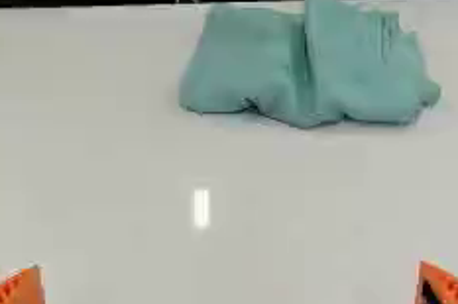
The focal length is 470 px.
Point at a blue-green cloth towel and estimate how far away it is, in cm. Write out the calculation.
Pixel: (335, 61)
Edges: (193, 57), (421, 57)
Size in the image = 421 - 193 = 228 px
Real size ~ 22.6 cm
Depth = focal length * real size / size in the image = 470 * 22.6 / 228 = 46.6 cm
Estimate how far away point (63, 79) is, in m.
0.455
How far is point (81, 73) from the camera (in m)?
0.464
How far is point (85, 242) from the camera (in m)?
0.298
